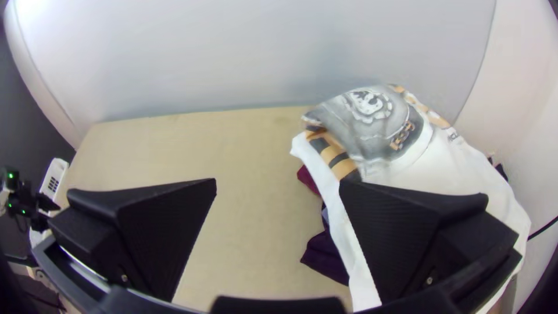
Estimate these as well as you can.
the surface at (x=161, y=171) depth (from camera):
15.2 in
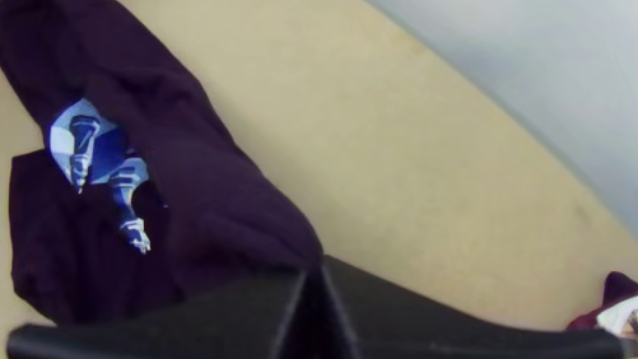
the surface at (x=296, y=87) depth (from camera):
18.8 in
